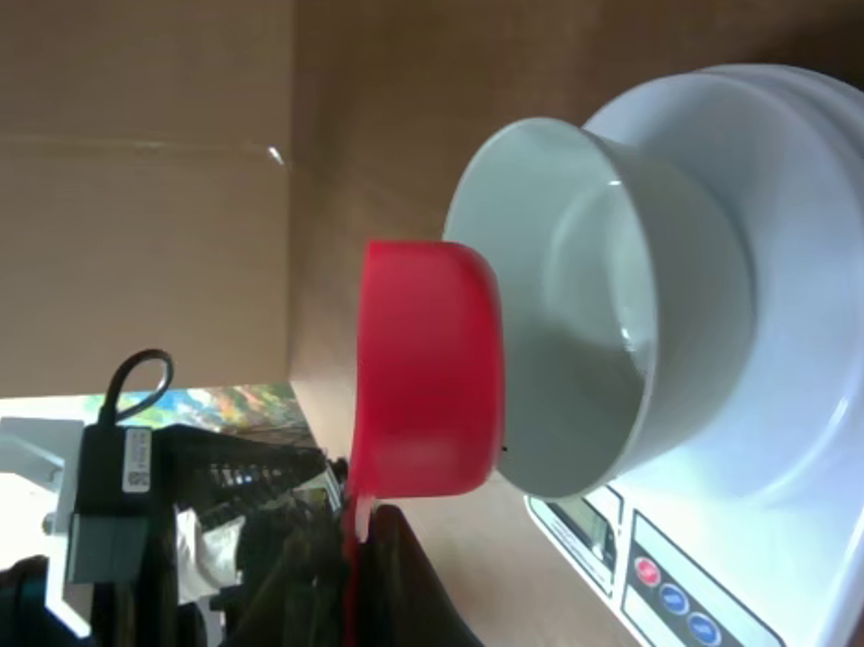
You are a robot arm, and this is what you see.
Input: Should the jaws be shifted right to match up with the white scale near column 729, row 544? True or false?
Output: true
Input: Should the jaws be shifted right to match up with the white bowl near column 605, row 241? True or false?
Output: true
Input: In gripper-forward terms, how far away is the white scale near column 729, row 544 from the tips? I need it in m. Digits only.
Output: 0.075
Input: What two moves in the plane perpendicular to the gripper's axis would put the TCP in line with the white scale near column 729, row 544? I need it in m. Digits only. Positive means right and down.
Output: (0.119, 0.079)
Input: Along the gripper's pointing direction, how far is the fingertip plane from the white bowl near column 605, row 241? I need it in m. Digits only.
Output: 0.138
